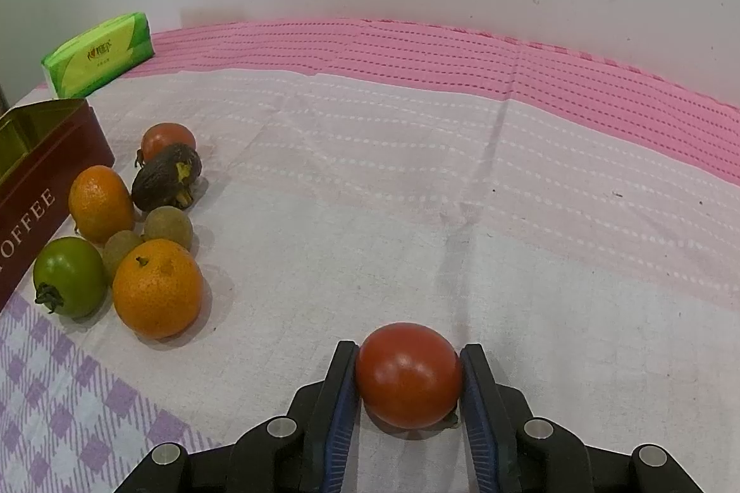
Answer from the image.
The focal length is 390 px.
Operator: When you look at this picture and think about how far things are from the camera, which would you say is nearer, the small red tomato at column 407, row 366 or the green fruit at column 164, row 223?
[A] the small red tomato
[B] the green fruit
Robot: A
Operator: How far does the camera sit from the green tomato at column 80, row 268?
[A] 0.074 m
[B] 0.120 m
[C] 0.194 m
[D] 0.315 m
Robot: B
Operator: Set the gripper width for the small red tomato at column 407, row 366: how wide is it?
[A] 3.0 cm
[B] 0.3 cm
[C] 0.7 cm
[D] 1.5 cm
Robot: A
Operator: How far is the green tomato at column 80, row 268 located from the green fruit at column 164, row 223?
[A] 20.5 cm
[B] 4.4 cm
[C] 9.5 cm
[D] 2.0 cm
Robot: B
